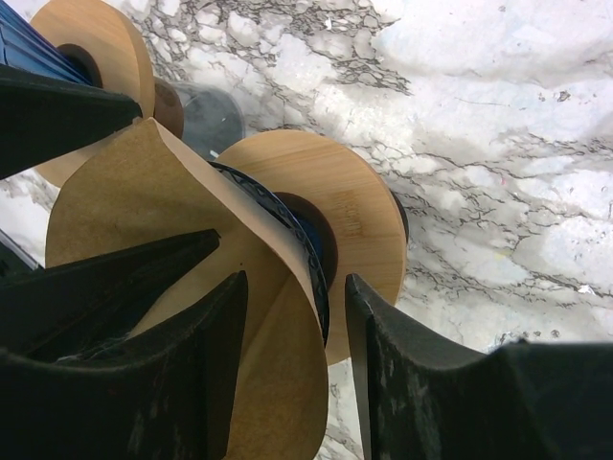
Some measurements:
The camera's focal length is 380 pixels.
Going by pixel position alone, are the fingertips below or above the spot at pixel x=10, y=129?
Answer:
below
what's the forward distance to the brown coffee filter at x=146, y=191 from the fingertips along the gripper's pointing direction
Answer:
about 0.6 in
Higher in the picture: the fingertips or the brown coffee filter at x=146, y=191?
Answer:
the brown coffee filter at x=146, y=191
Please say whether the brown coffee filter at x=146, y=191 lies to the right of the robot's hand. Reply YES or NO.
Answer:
NO
